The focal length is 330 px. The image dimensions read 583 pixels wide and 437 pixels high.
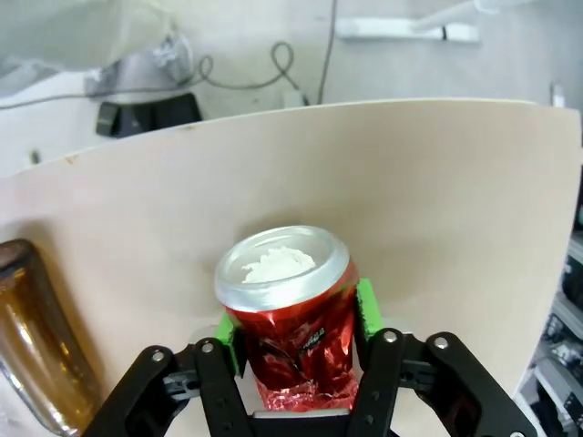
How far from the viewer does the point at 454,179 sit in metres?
0.13

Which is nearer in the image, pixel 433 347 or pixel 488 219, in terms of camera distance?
pixel 433 347

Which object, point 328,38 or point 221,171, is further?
point 328,38

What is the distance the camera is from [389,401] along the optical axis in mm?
74

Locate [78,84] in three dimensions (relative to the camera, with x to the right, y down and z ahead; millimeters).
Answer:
(-649, -419, 779)

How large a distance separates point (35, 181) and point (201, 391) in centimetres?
12.1

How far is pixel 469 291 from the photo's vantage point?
0.15 metres

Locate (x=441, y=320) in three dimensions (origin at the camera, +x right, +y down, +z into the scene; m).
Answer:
(0.074, 0.049, 0.153)

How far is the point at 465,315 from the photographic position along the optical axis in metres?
0.15

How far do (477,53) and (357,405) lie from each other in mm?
1066

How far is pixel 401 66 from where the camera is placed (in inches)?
31.90

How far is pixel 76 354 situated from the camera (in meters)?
0.15

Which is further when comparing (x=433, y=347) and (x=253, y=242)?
(x=253, y=242)

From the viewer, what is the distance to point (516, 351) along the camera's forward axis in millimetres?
170

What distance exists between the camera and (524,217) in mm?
136

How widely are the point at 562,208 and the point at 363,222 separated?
0.11 m

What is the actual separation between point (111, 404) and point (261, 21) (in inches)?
34.47

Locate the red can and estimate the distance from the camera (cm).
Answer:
(284, 274), 11.4 cm
